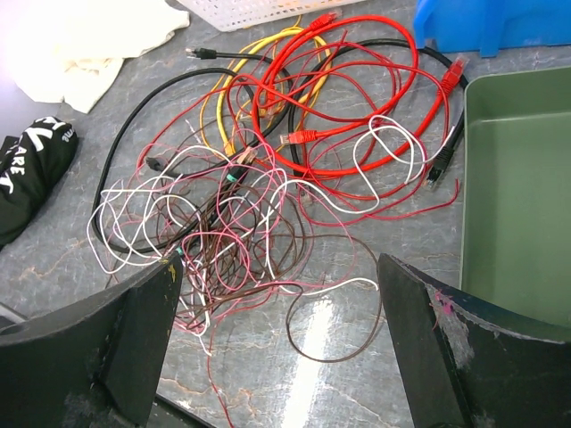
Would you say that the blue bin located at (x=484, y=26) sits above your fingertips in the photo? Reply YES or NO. YES.
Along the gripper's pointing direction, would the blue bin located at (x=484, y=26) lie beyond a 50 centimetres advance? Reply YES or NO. NO
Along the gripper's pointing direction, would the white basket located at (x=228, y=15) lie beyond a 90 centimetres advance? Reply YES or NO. NO
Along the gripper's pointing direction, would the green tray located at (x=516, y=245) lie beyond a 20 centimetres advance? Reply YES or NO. NO
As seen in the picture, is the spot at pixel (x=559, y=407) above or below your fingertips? In the picture, the spot at pixel (x=559, y=407) is below the fingertips.
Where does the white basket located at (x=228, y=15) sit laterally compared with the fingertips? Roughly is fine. 7 centimetres to the left or so.
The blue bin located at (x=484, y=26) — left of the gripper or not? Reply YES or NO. NO
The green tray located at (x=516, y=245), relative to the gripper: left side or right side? Should be right.
